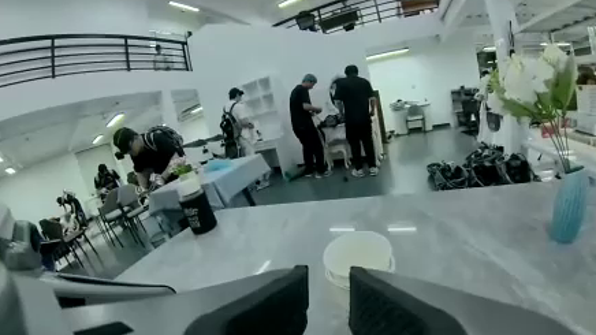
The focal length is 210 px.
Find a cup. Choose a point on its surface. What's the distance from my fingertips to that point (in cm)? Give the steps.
Where the fingertips would meet: pixel (315, 267), depth ≈ 10.7 cm
Cup: pixel (358, 257), depth ≈ 20.9 cm
Forward = object depth − fingertip depth = 20.9 − 10.7 = 10.2 cm
Right of the fingertips ≈ 3.9 cm
Down from the fingertips ≈ 4.0 cm
Straight-line distance = √(forward² + right² + down²) = √(10.2² + 3.9² + 4.0²) = 11.6 cm
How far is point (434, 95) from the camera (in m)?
4.81
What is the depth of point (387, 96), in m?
5.09
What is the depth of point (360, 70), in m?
3.32
